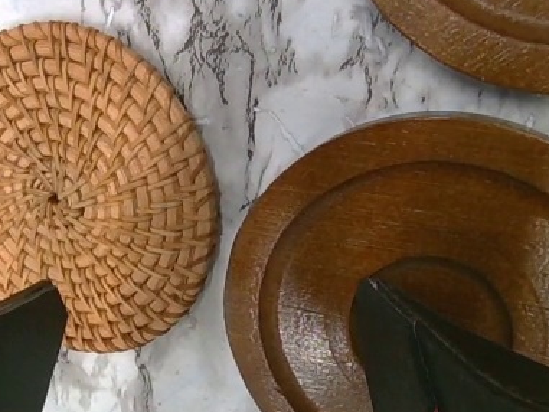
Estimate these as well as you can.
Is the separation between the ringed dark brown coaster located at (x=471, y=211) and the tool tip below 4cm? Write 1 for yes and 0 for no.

0

